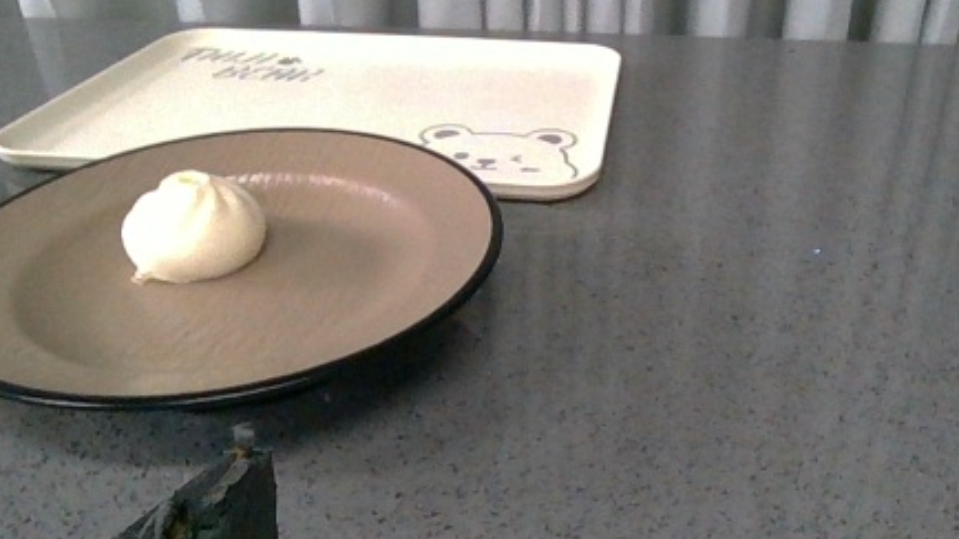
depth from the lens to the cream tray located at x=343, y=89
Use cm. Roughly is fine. Estimated at 65 cm.
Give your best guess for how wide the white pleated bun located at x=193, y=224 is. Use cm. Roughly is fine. I'd estimate 6 cm.
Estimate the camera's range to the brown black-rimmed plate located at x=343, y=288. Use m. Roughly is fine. Roughly 0.37 m.
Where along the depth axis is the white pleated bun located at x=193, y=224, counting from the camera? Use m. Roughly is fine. Roughly 0.36 m from the viewpoint.
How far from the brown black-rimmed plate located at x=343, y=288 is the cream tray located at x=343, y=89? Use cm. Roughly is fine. It's about 32 cm.
